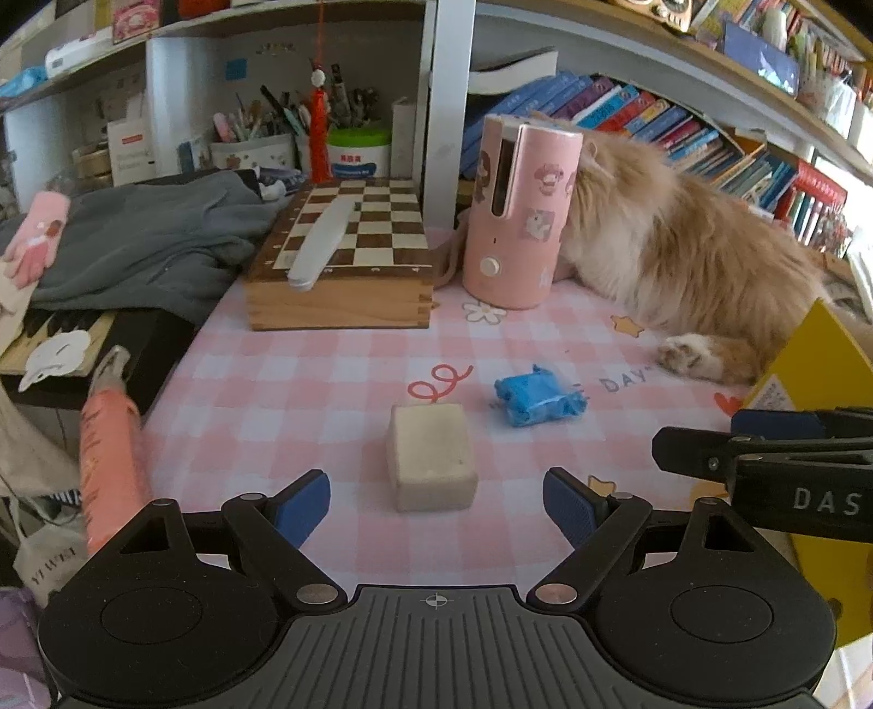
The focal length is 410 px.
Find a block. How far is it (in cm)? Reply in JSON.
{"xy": [431, 456], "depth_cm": 19.8}
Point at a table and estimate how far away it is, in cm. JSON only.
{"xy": [339, 382], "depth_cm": 26.6}
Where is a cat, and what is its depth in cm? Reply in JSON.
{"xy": [682, 257], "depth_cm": 34.4}
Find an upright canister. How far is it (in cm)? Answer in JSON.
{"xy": [519, 213], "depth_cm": 29.3}
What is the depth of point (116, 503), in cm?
14.0
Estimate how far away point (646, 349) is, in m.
0.33
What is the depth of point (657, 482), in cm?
22.5
